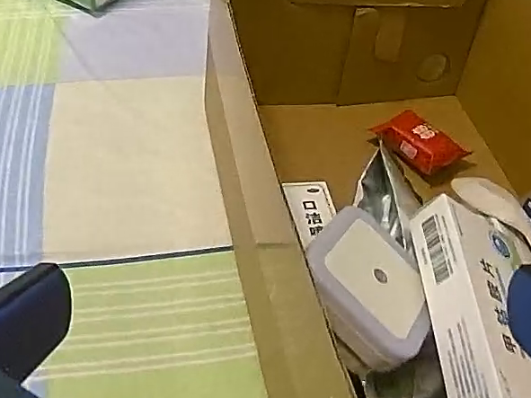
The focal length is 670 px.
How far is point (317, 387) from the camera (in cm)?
22.3
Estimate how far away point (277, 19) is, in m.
0.45
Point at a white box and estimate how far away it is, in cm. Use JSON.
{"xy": [465, 255], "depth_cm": 28.8}
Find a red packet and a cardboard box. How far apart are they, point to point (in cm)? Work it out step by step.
Red packet: pixel (430, 149), depth ≈ 45.4 cm
Cardboard box: pixel (321, 44), depth ≈ 47.5 cm
Offset across the image ≈ 10.5 cm
Depth offset = 47.5 - 45.4 = 2.1 cm
Total distance = √(offset across the image² + depth offset²) = √(10.5² + 2.1²) = 10.7 cm
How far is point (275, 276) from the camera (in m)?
0.27
